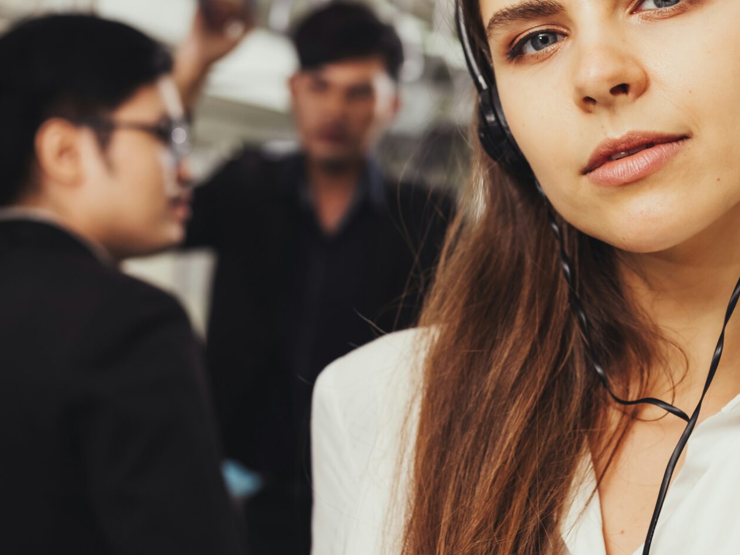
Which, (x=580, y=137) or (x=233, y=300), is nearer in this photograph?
(x=580, y=137)

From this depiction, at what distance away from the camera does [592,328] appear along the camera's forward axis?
48.1 inches

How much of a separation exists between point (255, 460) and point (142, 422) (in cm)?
138

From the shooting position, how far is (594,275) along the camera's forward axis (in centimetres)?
130

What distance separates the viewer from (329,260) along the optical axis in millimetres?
3007

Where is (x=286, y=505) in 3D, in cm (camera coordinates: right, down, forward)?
(-24, 66, 308)

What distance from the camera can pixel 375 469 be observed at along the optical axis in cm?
130

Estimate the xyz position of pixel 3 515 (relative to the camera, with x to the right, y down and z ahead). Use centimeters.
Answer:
(-56, 37, 171)

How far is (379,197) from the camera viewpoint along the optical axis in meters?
3.03

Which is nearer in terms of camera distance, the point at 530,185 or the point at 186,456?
the point at 530,185

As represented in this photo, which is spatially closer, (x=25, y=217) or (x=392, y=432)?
(x=392, y=432)

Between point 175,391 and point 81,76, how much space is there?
2.32 feet

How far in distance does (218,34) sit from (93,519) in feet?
5.11

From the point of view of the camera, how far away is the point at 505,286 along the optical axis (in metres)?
1.33

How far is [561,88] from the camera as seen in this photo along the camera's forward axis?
40.0 inches

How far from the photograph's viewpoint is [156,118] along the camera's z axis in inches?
83.9

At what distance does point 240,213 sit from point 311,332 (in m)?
0.47

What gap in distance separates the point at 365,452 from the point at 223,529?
0.53 meters

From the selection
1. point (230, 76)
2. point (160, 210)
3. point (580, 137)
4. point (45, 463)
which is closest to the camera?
point (580, 137)

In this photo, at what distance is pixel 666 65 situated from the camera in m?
0.96

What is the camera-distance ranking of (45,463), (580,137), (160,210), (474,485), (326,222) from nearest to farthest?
(580,137) → (474,485) → (45,463) → (160,210) → (326,222)

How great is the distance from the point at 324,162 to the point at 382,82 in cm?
30

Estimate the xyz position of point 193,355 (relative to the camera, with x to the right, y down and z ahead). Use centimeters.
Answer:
(-30, 13, 182)
